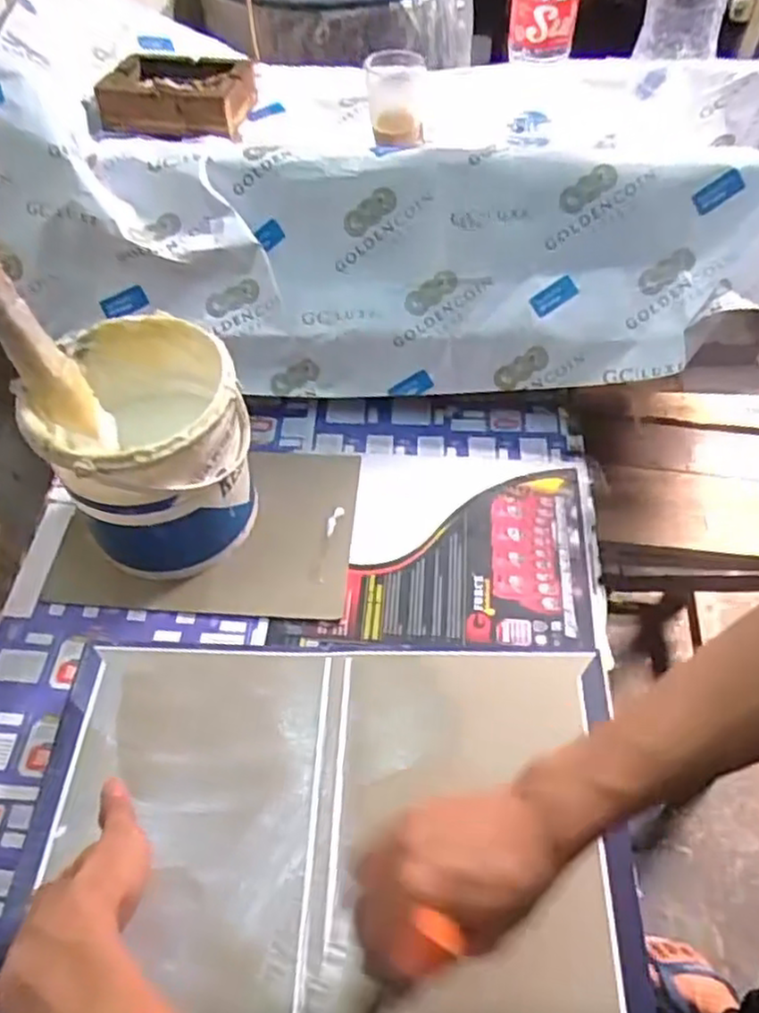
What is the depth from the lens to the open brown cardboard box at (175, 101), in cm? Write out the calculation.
Edges: (94, 92), (256, 100)
True span parallel to the image plane ≈ 19.7 cm
Span in the image = sqrt((256 - 94)^2 + (100 - 92)^2) = 162 px
Focal length ≈ 710 px
Depth = focal length * true span / span in the image = 710 * 19.7 / 162 = 86.3 cm
